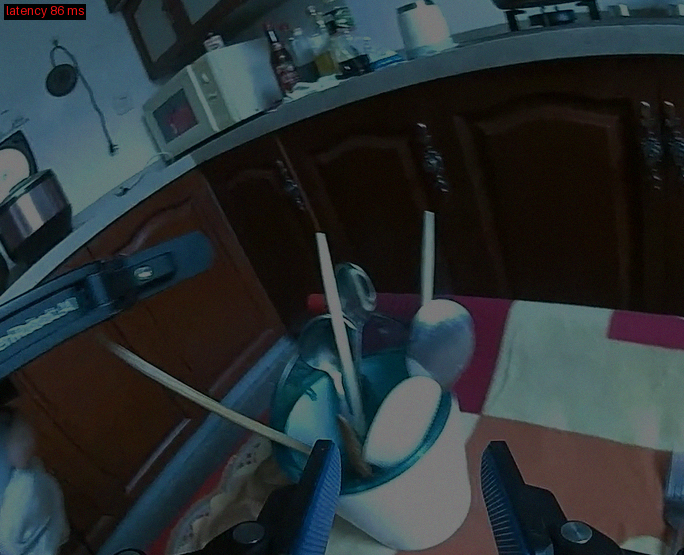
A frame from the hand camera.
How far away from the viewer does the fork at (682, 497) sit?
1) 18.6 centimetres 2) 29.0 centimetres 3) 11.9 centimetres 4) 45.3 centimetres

1)

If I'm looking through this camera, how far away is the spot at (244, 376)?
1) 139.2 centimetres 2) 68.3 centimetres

1)

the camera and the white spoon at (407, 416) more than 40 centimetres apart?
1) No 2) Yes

1)

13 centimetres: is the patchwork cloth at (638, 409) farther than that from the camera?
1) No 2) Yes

2)

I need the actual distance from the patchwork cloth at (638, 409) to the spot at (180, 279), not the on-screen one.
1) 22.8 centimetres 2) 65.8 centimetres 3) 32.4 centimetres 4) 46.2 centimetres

3)

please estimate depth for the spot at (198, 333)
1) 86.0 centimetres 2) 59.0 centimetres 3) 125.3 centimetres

3)

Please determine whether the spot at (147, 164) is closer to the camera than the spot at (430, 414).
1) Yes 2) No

2)

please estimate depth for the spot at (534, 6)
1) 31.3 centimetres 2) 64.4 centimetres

2)

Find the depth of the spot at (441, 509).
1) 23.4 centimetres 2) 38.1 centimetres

1)

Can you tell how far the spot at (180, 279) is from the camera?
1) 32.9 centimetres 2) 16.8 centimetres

2)

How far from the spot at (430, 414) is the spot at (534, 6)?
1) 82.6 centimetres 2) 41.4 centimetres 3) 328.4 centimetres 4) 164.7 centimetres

1)

